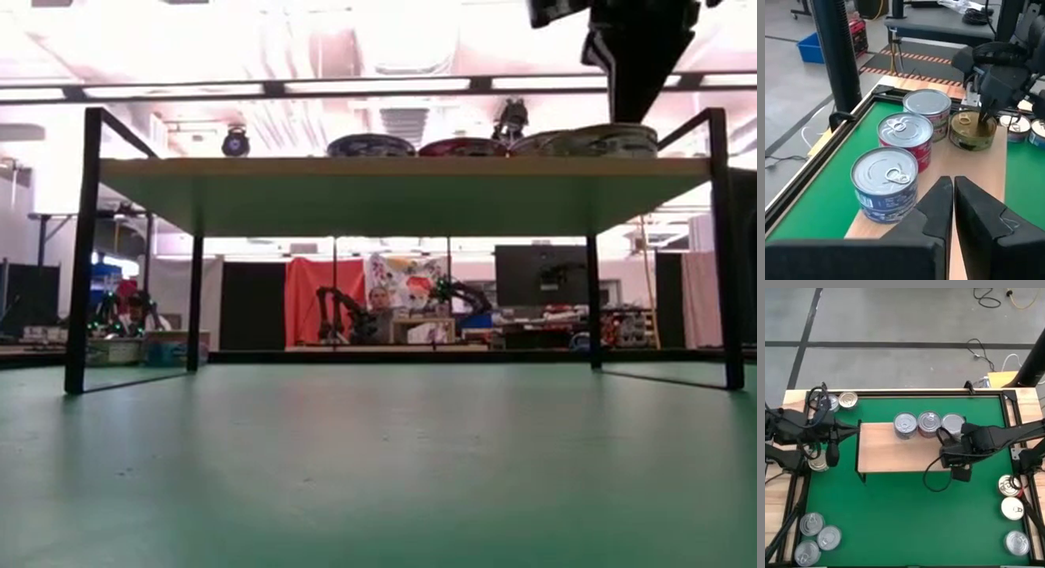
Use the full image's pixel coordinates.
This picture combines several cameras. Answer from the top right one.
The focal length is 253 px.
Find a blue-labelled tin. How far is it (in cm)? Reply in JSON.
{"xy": [885, 185], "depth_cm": 30.3}
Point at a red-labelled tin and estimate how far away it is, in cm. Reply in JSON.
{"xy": [906, 138], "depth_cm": 37.4}
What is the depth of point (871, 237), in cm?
31.7
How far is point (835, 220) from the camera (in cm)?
49.7
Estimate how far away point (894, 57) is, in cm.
126.0
